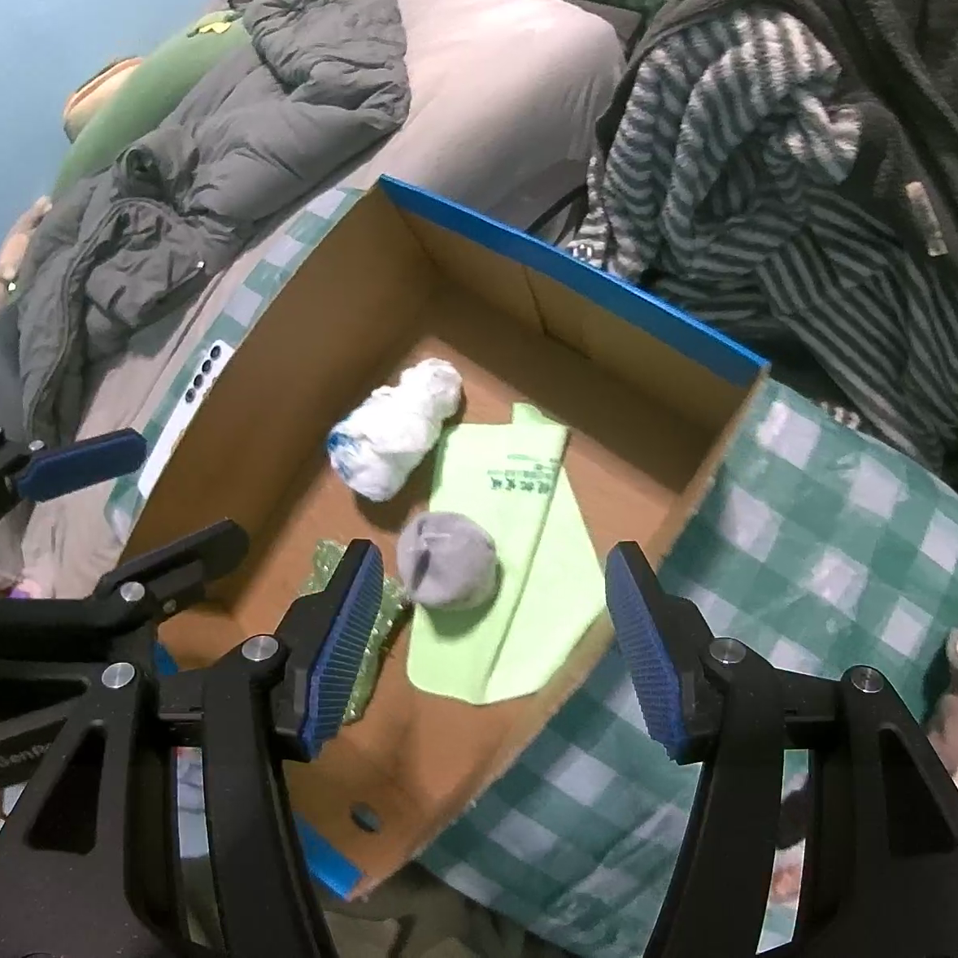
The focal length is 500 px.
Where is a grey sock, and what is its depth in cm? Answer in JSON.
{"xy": [447, 563], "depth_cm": 25.4}
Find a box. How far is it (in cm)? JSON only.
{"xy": [411, 276], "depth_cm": 32.4}
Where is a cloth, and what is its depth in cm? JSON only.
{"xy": [136, 240], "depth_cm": 70.2}
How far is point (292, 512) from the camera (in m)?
0.332
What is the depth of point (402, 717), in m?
0.276
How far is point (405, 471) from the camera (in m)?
0.291
